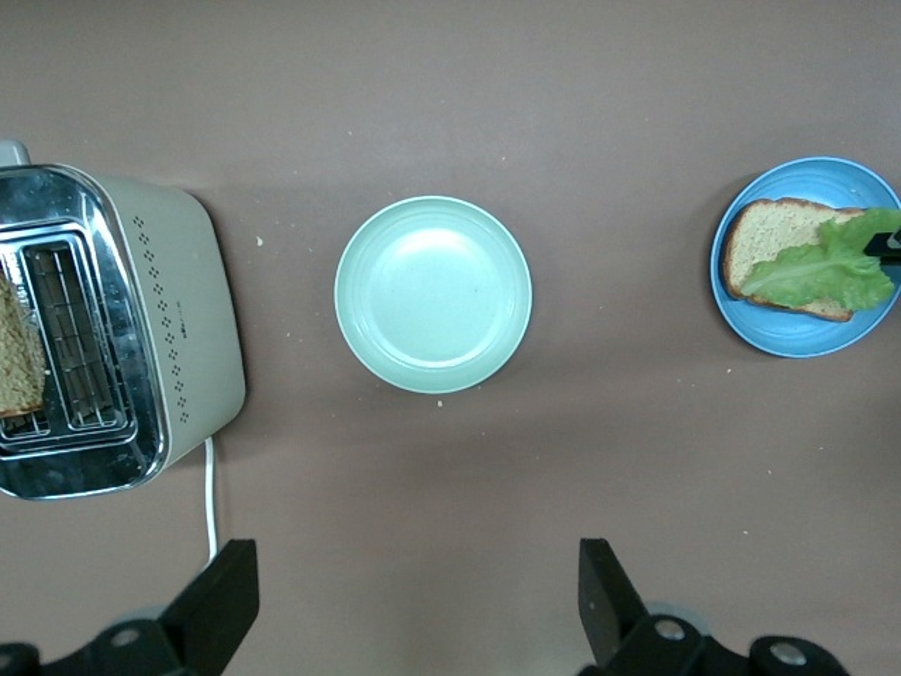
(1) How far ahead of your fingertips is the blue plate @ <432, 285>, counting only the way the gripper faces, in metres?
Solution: 0.406 m
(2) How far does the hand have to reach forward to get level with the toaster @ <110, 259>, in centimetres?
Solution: 23.3 cm
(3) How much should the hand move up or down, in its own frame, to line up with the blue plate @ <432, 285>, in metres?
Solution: up 0.087 m
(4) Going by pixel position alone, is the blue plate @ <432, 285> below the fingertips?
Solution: no
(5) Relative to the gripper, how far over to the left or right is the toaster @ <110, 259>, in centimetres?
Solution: left 23.7 cm
